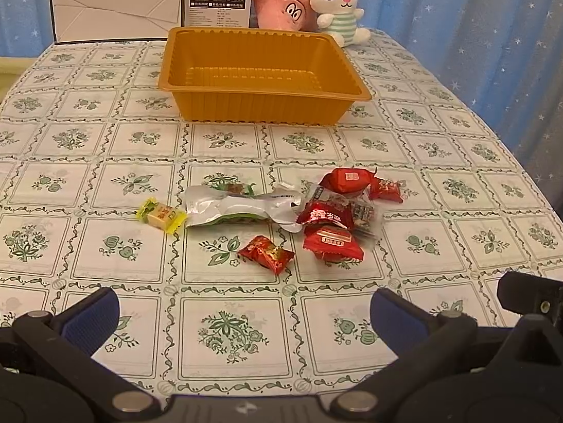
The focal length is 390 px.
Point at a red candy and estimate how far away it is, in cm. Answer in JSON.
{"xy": [259, 250], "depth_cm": 33.5}
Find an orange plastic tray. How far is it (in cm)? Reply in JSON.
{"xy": [219, 73], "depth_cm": 61.0}
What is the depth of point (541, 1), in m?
0.761
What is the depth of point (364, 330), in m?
0.300
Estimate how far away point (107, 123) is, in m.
0.492
